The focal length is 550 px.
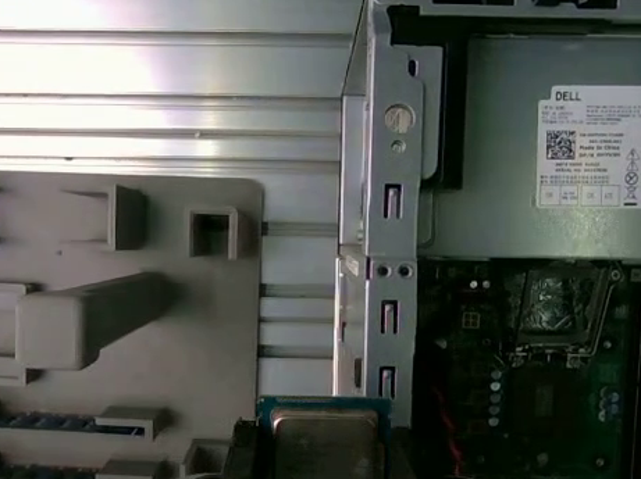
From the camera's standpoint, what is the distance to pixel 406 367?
0.594ft

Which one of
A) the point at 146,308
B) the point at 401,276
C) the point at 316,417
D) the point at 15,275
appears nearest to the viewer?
the point at 316,417

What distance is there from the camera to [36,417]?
338mm

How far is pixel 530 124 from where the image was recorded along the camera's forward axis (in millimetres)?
196

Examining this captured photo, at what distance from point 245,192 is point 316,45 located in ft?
0.34

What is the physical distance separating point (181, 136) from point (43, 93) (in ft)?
0.31

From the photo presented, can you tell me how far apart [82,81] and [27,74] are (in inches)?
1.44

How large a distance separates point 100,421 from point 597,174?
29.5cm

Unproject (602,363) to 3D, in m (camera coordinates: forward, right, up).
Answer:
(0.341, 0.175, -0.077)

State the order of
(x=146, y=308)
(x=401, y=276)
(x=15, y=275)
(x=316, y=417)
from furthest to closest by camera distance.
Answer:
1. (x=15, y=275)
2. (x=146, y=308)
3. (x=401, y=276)
4. (x=316, y=417)

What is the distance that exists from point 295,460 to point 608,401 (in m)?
0.27

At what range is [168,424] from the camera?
346 mm

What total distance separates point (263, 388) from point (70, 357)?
166 millimetres

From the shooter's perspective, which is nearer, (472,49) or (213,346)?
(472,49)

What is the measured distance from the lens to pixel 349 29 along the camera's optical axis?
0.35 m

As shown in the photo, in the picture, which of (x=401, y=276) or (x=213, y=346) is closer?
(x=401, y=276)

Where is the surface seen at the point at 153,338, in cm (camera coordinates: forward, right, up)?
(34.6, -10.7, -6.3)

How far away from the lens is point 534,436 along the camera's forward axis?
0.34 meters

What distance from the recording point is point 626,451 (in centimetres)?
34.1

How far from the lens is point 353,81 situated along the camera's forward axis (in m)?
0.31

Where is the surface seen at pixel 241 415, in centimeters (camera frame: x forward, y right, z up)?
(34.7, -5.1, -11.4)

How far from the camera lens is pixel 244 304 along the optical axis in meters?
0.35

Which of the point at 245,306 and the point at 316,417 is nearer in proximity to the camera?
the point at 316,417
